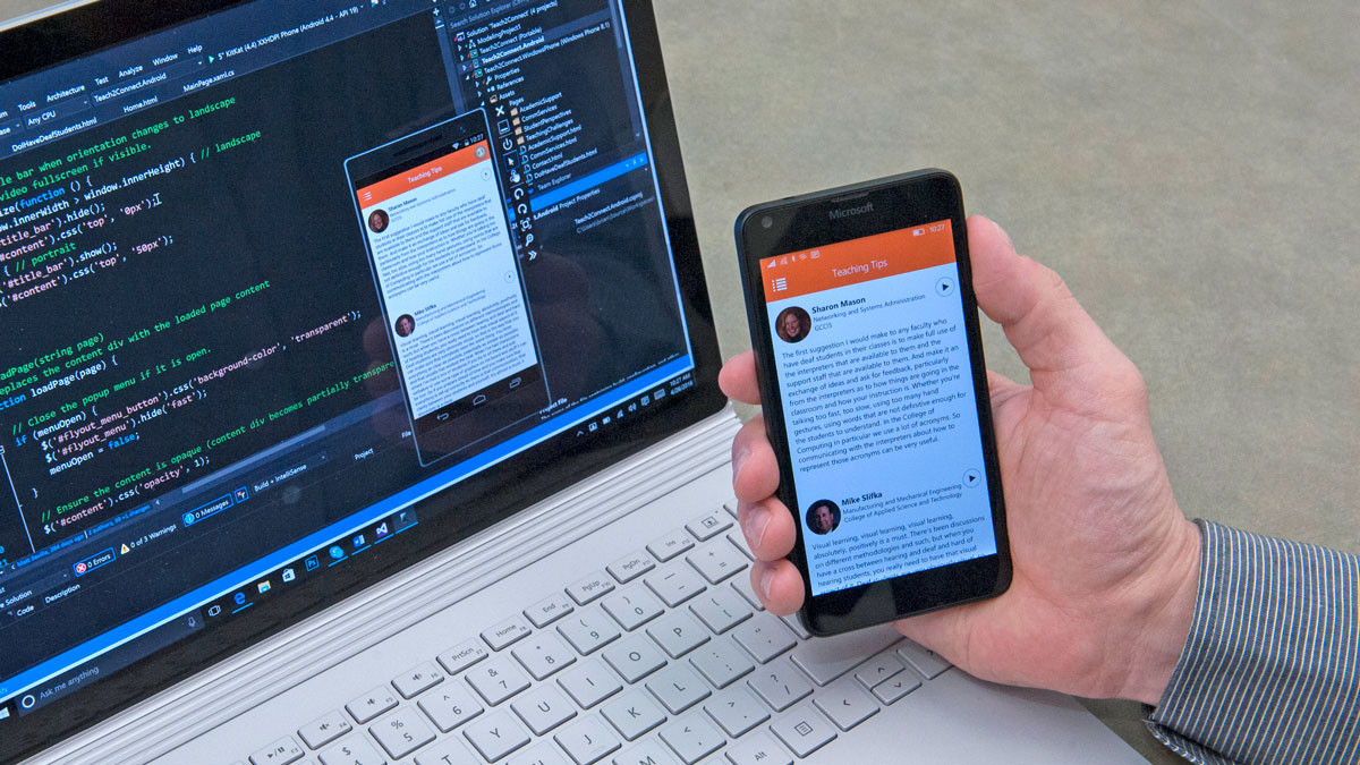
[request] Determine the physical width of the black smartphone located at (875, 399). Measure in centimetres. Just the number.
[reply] 7.0
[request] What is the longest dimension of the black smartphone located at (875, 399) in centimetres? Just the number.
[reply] 13.6
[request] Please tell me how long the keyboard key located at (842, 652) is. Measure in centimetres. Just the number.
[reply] 3.4
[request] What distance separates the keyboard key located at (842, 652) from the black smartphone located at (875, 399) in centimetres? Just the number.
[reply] 8.4
